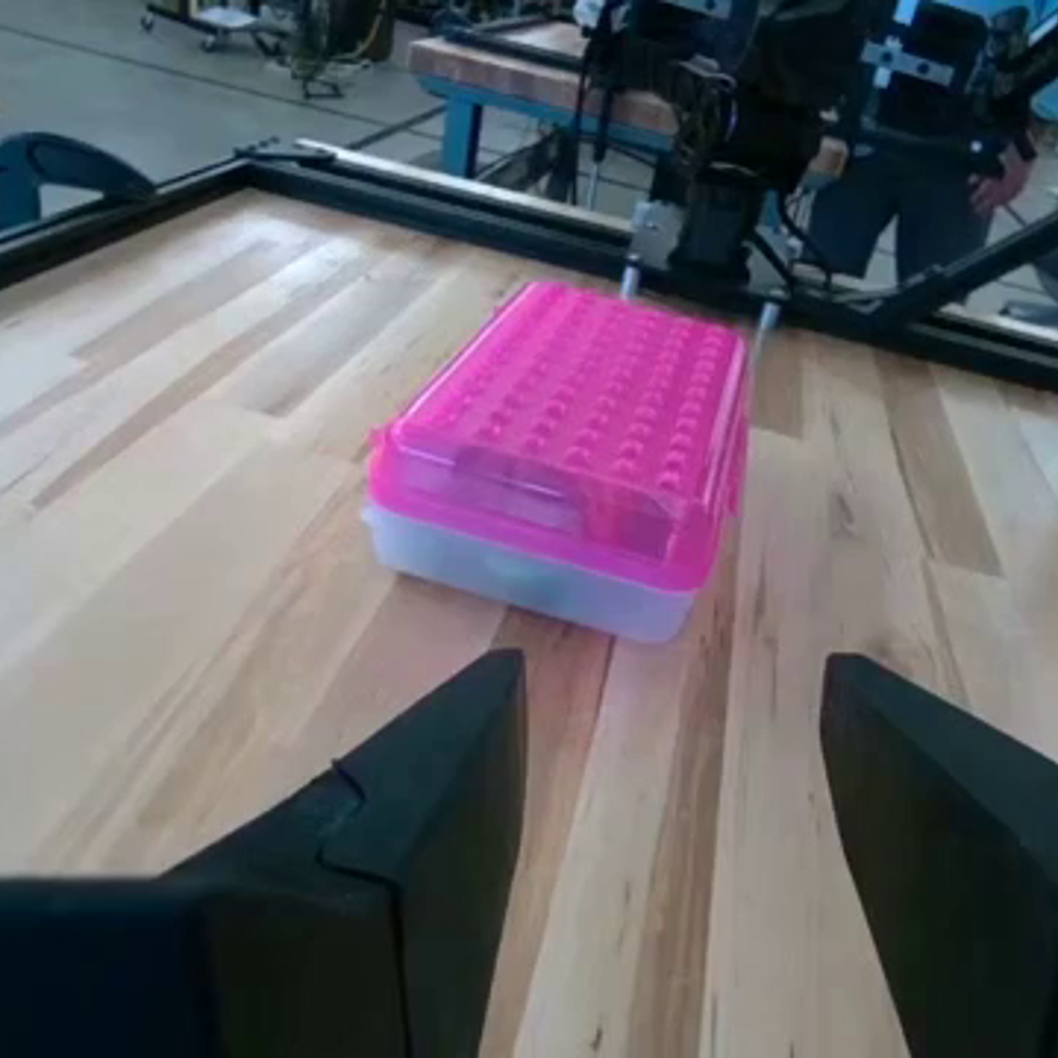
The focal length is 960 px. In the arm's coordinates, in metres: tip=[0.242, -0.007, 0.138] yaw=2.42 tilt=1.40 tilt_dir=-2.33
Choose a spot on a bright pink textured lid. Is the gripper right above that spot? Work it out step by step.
Bright pink textured lid: pixel (559, 451)
Where the gripper would land: below the picture
Gap right in the picture: about -0.011 m
Gap up in the picture: about 0.225 m
Picture right, in the arm's axes = (cos(yaw), sin(yaw)) = (cos(2.42), sin(2.42)) = (-0.751, 0.661)
Picture up, in the arm's axes = (-sin(yaw), cos(yaw)) = (-0.661, -0.751)
Move = gap right * picture right + gap up * picture up = -0.011 * (-0.751, 0.661) + 0.225 * (-0.661, -0.751) = (-0.140, -0.176) m
Target = tip + move = (0.242, -0.007) + (-0.140, -0.176) = (0.102, -0.183) m
Distance to move = sqrt((-0.140)^2 + (-0.176)^2) = 0.225 m
Lined up (within 0.02 m)? 0.225 >= 0.02, so no
